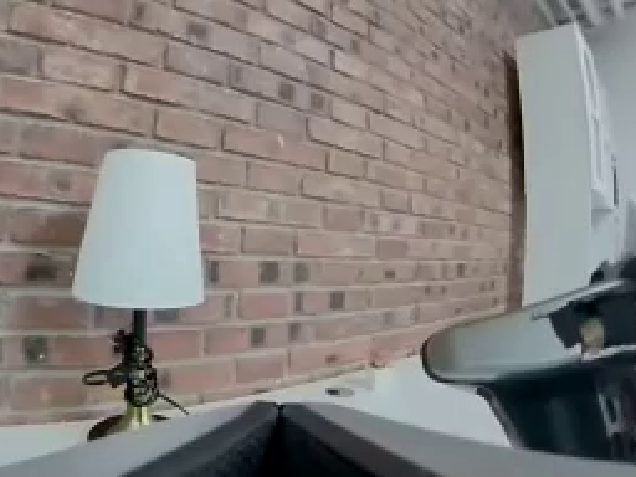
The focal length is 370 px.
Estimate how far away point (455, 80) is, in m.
1.118
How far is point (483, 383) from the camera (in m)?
0.154
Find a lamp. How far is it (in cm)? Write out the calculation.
Position in the image: (140, 262)
Edge pixels: (75, 294), (202, 294)
Size in pixels = 202 − 75 = 127 px
Physical size ≈ 14.2 cm
Depth = focal length × physical size ÷ size in pixels = 370 × 14.2 ÷ 127 = 41.4 cm
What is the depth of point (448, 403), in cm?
65.3
